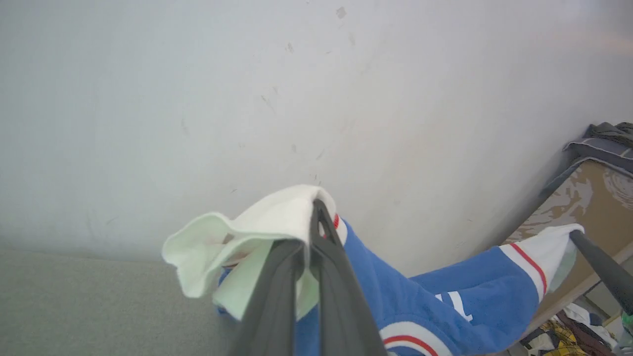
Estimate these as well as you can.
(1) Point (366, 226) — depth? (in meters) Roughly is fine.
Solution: 0.68 meters.
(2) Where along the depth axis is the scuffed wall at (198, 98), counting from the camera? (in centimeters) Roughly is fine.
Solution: 40 centimeters.
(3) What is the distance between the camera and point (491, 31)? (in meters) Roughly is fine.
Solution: 0.50 meters.
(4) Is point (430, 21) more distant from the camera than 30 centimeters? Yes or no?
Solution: Yes.
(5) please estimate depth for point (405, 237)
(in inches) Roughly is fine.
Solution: 30 inches.
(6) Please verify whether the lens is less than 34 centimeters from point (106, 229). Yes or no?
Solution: No.
